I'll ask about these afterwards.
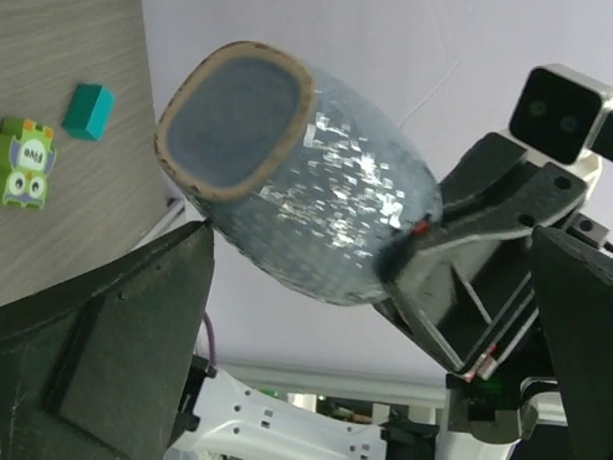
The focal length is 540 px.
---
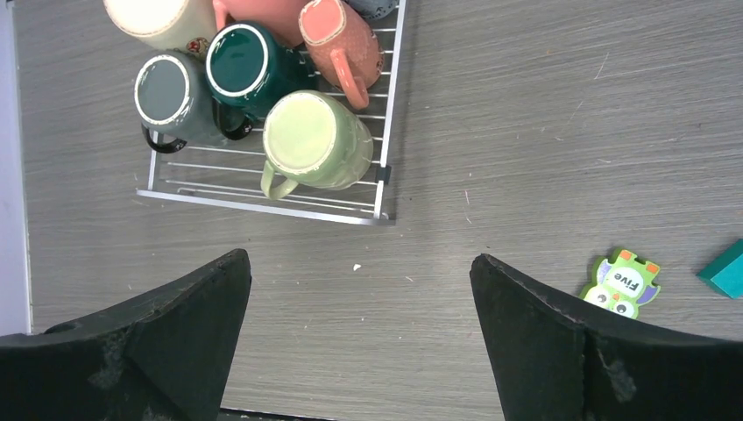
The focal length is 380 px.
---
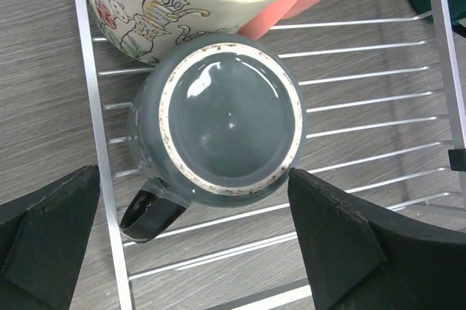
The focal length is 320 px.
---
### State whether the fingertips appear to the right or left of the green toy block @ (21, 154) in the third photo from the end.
right

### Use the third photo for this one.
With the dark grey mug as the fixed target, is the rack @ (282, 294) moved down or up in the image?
up

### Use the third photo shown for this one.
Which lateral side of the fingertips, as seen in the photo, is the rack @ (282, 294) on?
right

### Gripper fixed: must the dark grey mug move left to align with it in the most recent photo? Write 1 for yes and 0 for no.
1

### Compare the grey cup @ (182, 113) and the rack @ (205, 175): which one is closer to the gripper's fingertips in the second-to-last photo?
grey cup

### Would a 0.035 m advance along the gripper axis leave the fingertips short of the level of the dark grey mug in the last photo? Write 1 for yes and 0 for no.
0

